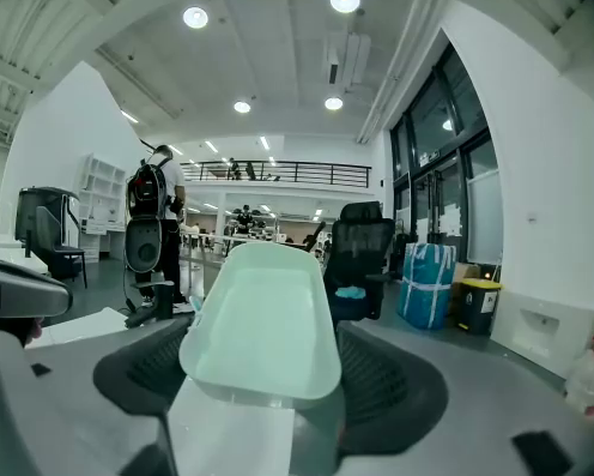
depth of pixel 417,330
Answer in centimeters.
roughly 160.9 centimeters
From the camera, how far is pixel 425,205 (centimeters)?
roughly 337.1 centimeters
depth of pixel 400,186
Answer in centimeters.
roughly 426.7 centimeters
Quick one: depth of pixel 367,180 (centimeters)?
roughly 559.4 centimeters
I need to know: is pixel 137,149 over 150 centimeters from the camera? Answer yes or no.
yes
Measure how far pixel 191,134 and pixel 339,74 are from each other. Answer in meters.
roughly 5.279 meters
